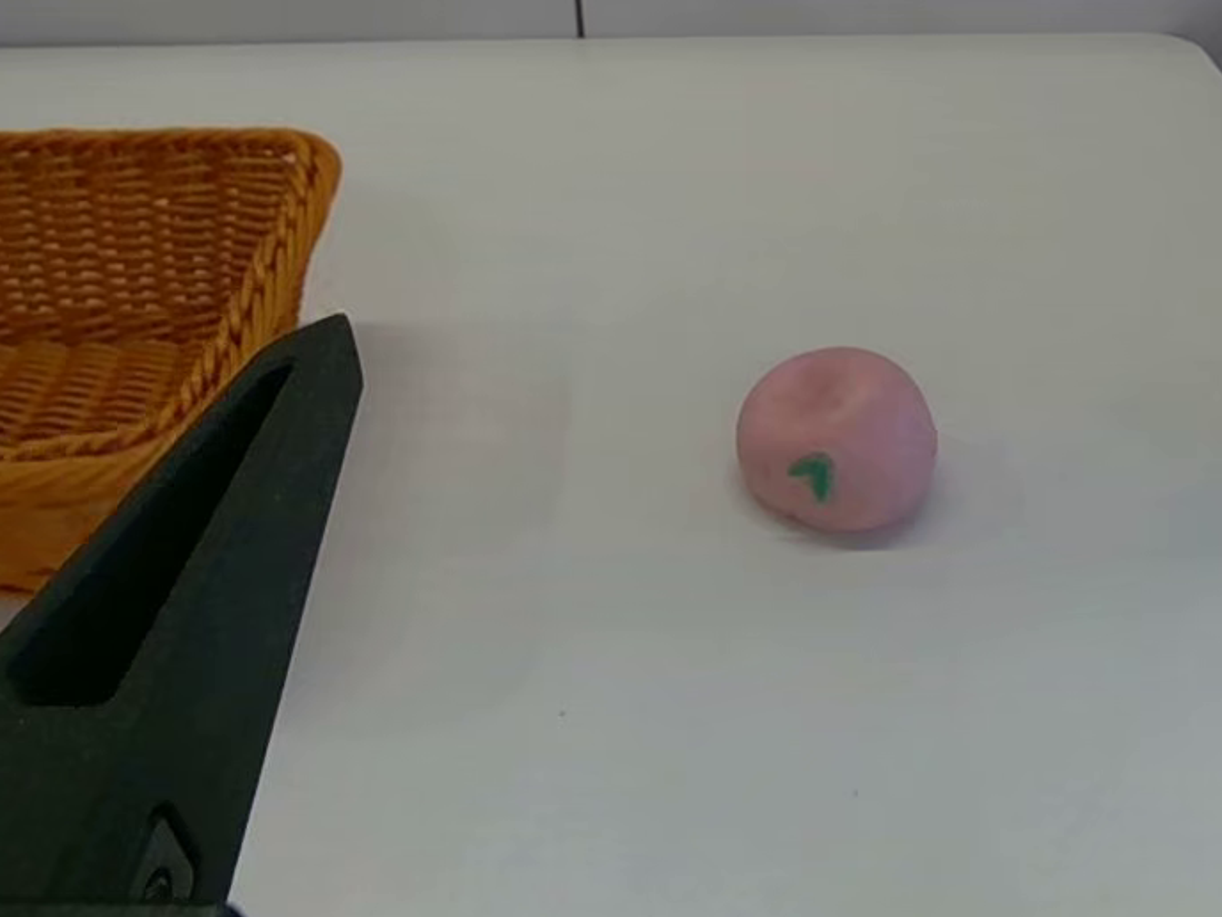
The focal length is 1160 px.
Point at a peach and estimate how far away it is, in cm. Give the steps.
Pixel: (837, 438)
Edge pixels: (736, 444), (936, 444)
Span in pixels = 936 - 736 = 200 px
Physical span ≈ 6.3 cm
Distance = focal length * physical span / span in pixels = 1160 * 6.3 / 200 = 36.5 cm
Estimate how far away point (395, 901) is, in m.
0.290
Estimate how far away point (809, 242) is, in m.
0.500
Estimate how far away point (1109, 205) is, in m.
0.522
